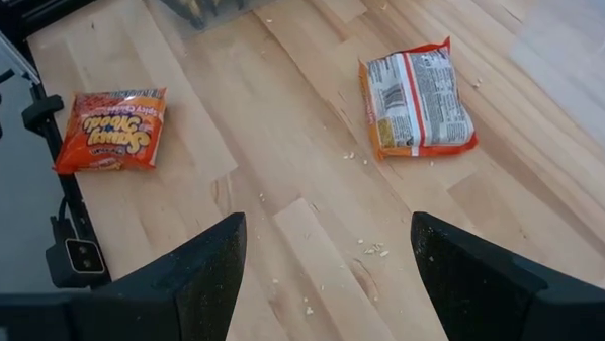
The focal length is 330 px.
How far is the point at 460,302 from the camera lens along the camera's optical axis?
8.0cm

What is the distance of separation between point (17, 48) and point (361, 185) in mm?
591

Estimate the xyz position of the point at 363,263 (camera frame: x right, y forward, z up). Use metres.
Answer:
(0.066, 0.356, -0.101)

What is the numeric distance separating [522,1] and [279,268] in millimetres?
482

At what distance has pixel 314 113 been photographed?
428 mm

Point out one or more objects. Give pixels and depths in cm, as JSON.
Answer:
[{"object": "yellow-and-red packet", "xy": [417, 99], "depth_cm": 37.3}]

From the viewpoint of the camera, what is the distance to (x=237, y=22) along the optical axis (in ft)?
1.638

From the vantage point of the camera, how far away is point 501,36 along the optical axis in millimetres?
432

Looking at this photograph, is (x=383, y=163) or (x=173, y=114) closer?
(x=383, y=163)

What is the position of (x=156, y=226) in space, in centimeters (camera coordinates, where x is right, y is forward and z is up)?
(-17.9, 40.2, -6.8)

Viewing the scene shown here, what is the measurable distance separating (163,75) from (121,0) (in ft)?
0.627

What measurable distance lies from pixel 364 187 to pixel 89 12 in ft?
1.789

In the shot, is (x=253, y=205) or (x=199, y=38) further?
(x=199, y=38)

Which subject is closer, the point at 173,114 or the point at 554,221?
the point at 554,221

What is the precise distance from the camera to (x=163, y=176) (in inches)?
16.71

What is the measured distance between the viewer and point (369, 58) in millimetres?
447

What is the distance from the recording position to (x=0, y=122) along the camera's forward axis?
1.596 feet

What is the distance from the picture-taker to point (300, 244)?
372 millimetres
